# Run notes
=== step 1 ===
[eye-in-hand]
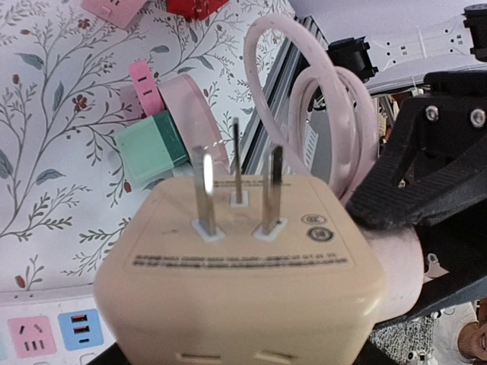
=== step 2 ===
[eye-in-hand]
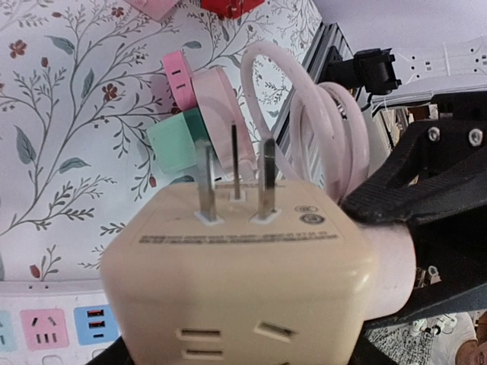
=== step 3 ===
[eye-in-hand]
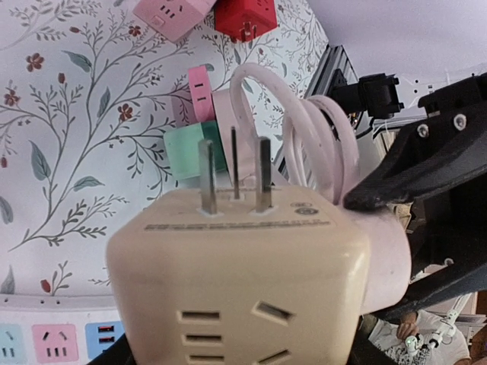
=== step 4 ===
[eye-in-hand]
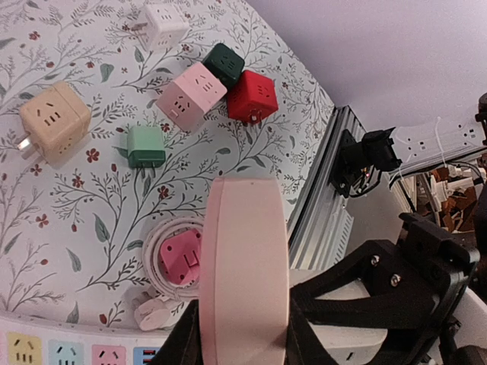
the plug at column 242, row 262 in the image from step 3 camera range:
45 millimeters
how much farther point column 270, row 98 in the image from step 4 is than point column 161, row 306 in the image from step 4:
143 millimeters
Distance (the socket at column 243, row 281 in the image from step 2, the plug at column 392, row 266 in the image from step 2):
40 millimeters
